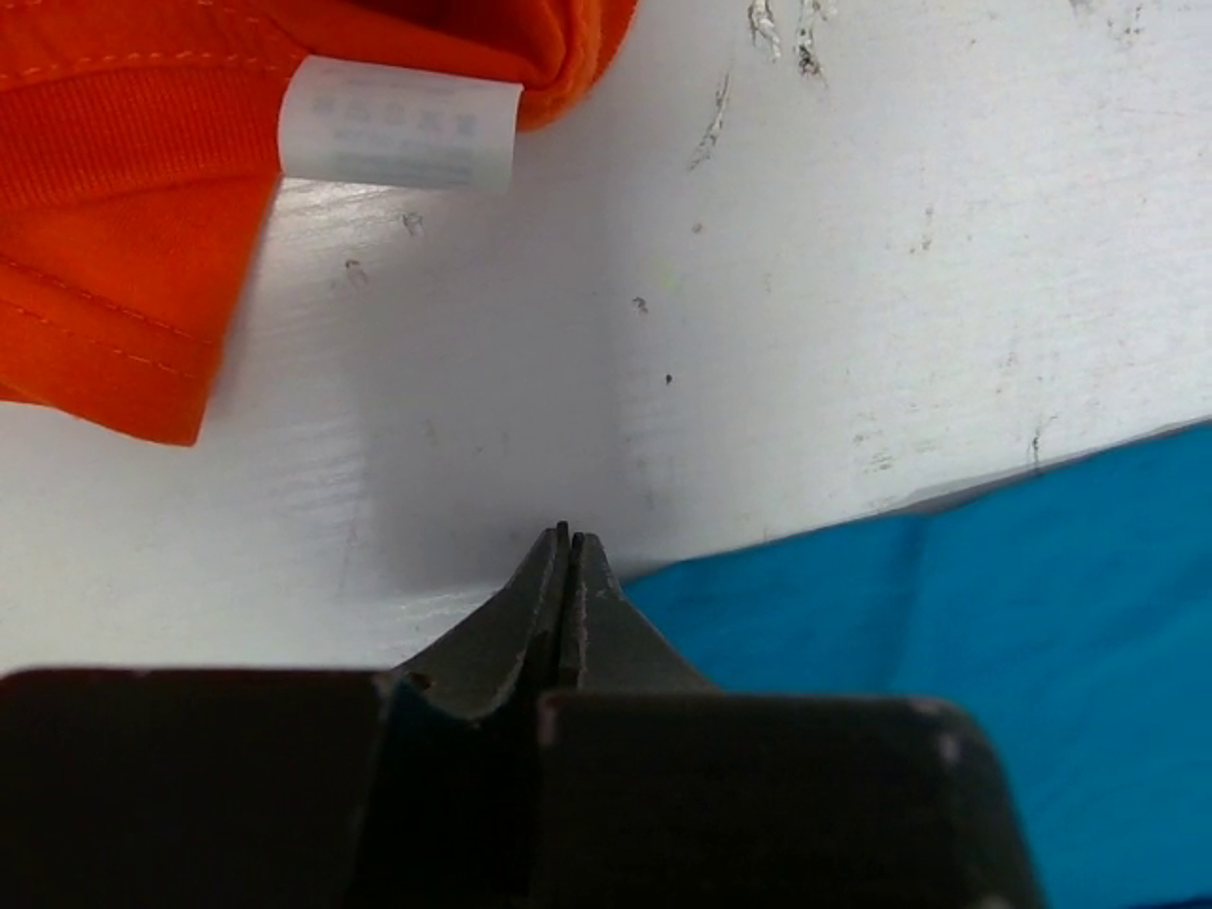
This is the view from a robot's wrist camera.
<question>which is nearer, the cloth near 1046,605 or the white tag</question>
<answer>the white tag</answer>
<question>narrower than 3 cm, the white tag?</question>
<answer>yes</answer>
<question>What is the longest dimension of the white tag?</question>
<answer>2.5 cm</answer>
